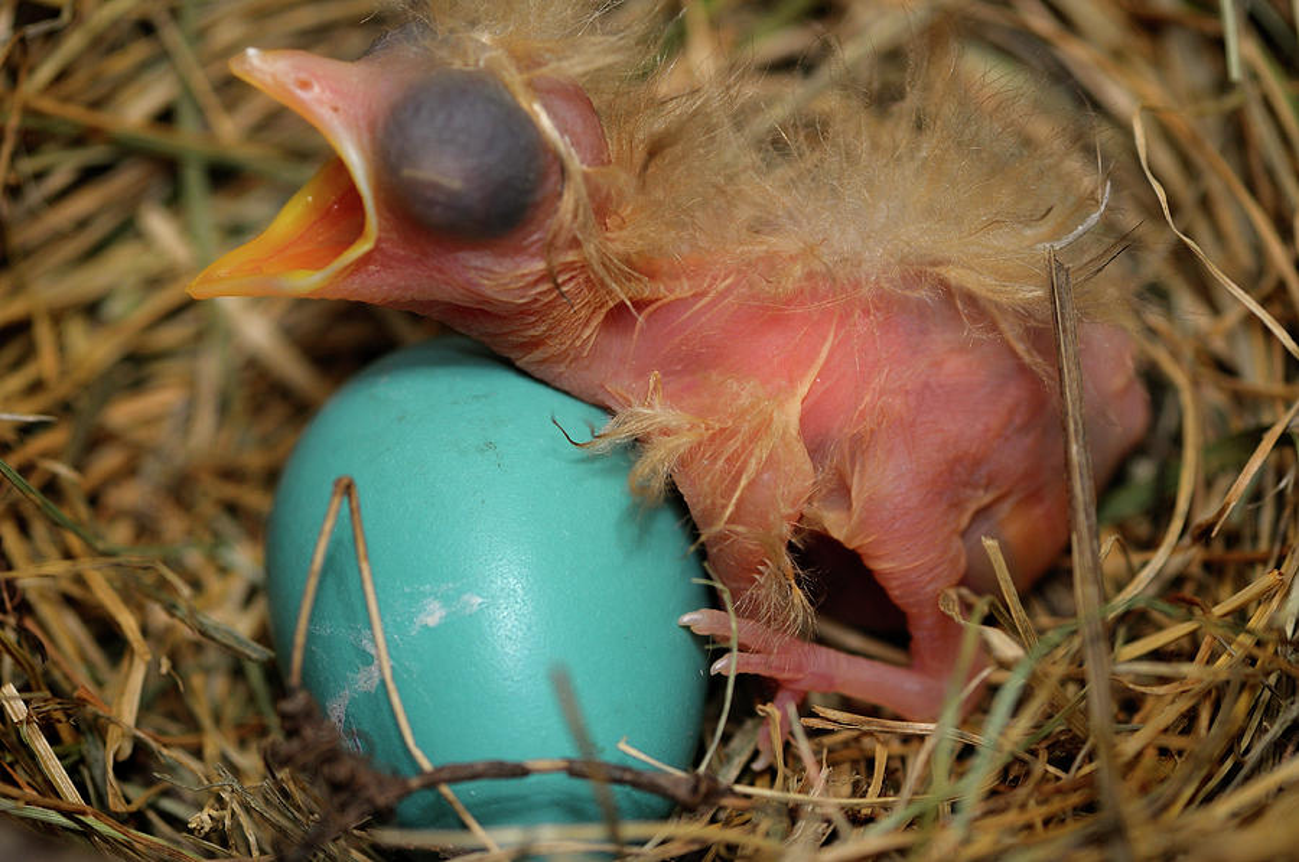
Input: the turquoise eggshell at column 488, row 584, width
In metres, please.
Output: 0.024 metres
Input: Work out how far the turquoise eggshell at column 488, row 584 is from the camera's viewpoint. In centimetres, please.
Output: 7.7 centimetres
